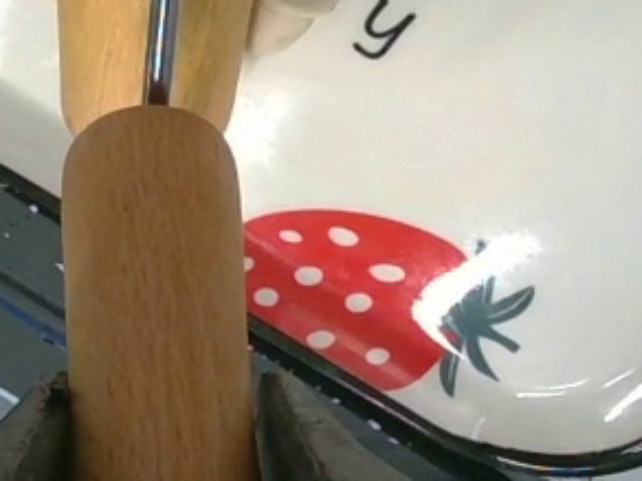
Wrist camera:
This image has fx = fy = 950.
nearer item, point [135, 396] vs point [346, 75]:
Point [135, 396].
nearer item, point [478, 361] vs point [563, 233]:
Point [563, 233].
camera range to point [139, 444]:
118 mm.
